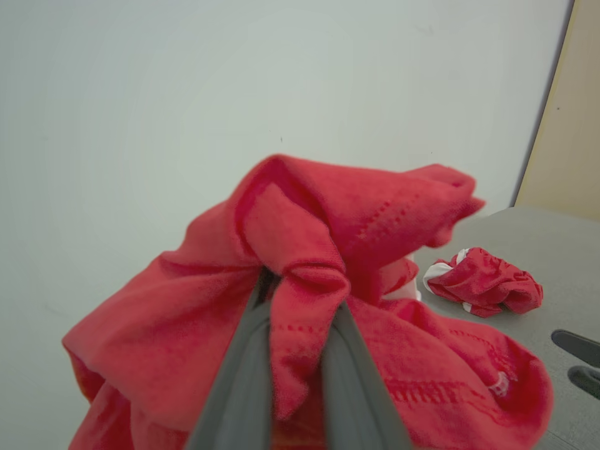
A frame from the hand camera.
**Question:** Check if the spot at (568, 22) is closer to camera than the spot at (167, 182). True or false?
**Answer:** false

**Question:** In terms of distance from the camera, by what margin does the spot at (156, 97) exceed the spot at (224, 259) (cm)?
**Answer:** 33.2 cm

**Question:** From the camera, how far is the spot at (559, 301) (cm)?
**Answer:** 52.0 cm

**Question:** Give me the range from the camera to the spot at (35, 175). Report lengths in cm.
**Answer:** 36.0 cm

**Question:** Tell me the distance from the viewpoint to the spot at (189, 93). Report lengths in cm.
**Answer:** 45.4 cm

**Question:** The spot at (35, 175) from the spot at (156, 97), distance (cm)?
**Answer:** 18.6 cm

